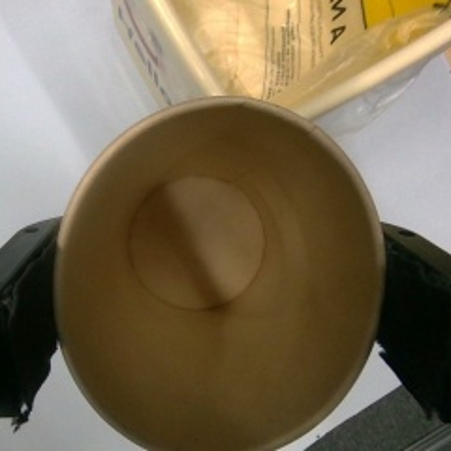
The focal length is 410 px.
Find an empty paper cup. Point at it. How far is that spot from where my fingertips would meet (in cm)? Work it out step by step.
Where the fingertips would meet: pixel (202, 249), depth: about 11.2 cm
Empty paper cup: pixel (218, 273), depth: about 16.3 cm
Ahead = object depth - fingertip depth = 16.3 - 11.2 = 5.1 cm
Right of the fingertips: about 1.0 cm
Down from the fingertips: about 1.3 cm
Straight-line distance = sqrt(ahead^2 + right^2 + down^2) = sqrt(5.1^2 + 1.0^2 + 1.3^2) = 5.4 cm
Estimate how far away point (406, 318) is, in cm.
8.0
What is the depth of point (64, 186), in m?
0.31
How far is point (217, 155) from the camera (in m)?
0.12
